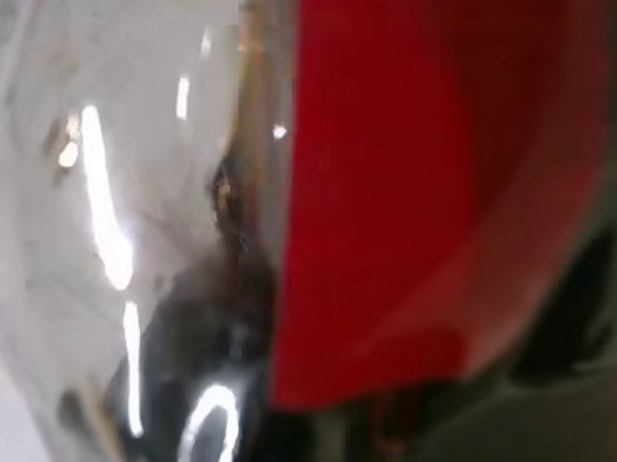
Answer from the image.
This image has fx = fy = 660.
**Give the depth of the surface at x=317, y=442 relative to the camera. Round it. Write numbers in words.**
three inches

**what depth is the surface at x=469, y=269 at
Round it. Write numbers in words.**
four inches

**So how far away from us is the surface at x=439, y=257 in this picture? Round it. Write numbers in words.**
four inches

